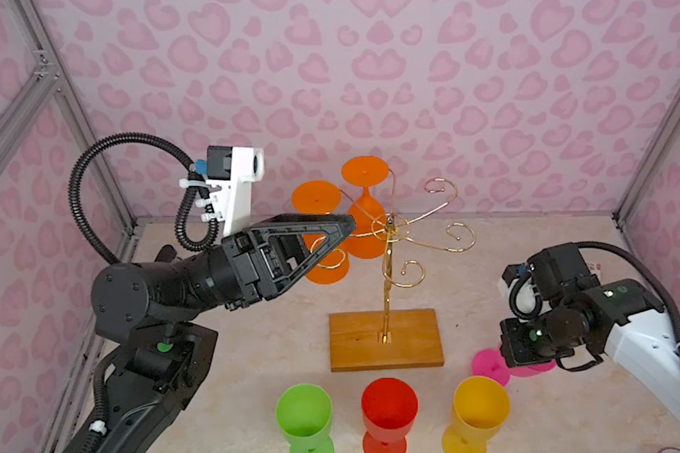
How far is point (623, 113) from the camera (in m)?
1.058
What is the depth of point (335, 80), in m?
1.003
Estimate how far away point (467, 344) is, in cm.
101.3
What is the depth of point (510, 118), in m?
1.072
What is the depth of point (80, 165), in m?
0.495
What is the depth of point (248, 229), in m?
0.445
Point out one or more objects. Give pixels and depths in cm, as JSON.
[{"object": "red plastic wine glass", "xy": [390, 406], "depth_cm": 78.3}, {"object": "wooden rack base", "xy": [415, 334], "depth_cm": 100.4}, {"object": "yellow plastic wine glass", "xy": [481, 408], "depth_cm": 80.9}, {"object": "green plastic wine glass", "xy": [304, 413], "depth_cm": 81.2}, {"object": "aluminium diagonal frame bar", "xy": [37, 81], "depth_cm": 90.0}]
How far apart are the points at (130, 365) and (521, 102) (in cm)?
87.9
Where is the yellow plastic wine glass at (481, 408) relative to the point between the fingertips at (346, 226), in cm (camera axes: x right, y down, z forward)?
20.8, 26.1, 32.6
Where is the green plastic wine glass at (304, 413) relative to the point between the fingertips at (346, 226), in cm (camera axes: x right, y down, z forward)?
-6.7, 26.9, 32.9
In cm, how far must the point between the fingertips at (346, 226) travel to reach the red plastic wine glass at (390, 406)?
39.6
